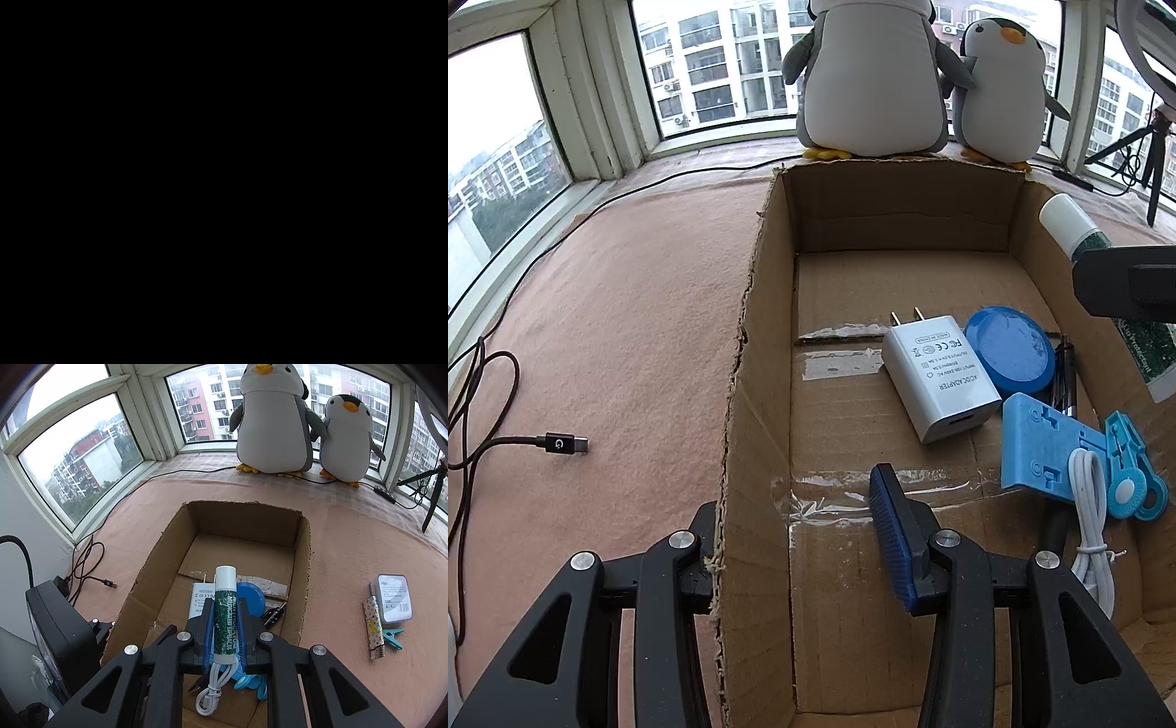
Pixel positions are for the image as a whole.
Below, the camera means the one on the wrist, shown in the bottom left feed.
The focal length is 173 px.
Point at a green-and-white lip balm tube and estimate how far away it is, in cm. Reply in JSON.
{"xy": [224, 612], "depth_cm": 11.0}
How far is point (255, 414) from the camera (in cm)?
25.3
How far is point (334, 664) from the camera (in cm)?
5.4
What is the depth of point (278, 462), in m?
0.32
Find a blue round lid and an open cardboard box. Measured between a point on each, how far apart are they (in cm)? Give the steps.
Blue round lid: pixel (252, 598), depth ≈ 18.7 cm
Open cardboard box: pixel (303, 576), depth ≈ 15.5 cm
Offset in the image plane ≈ 5.3 cm
Depth offset = 18.7 - 15.5 = 3.2 cm
Straight-line distance = sqrt(offset in the image plane^2 + depth offset^2) = sqrt(5.3^2 + 3.2^2) = 6.2 cm
